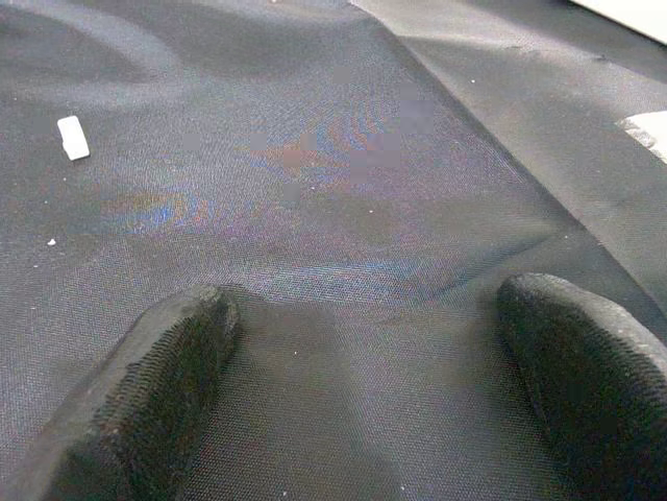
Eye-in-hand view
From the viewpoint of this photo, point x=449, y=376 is 0.094 metres away.
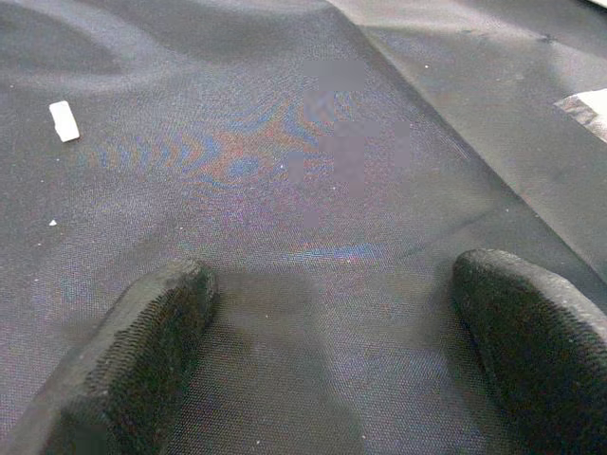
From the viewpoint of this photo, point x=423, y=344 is 0.097 metres away.
